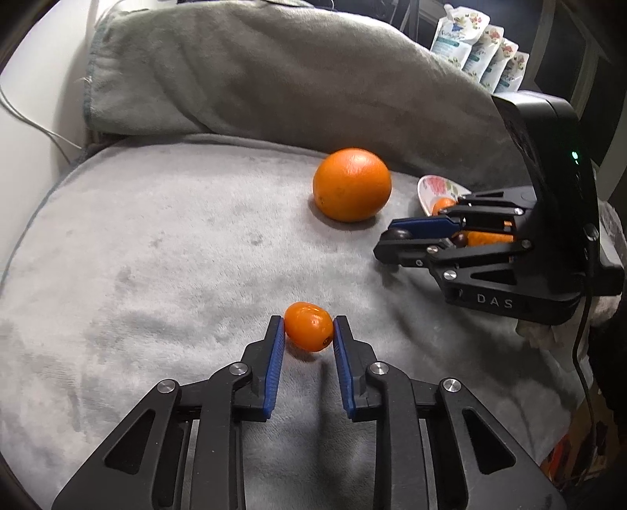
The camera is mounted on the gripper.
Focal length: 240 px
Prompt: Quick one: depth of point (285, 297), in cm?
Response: 15 cm

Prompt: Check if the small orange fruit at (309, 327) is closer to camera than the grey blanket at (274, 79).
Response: yep

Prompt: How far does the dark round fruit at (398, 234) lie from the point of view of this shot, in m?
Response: 0.17 m

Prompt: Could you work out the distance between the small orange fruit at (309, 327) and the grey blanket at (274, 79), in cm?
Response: 26 cm

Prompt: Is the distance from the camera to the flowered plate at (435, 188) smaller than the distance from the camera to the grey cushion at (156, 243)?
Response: nope

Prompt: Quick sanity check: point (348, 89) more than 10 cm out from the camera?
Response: yep

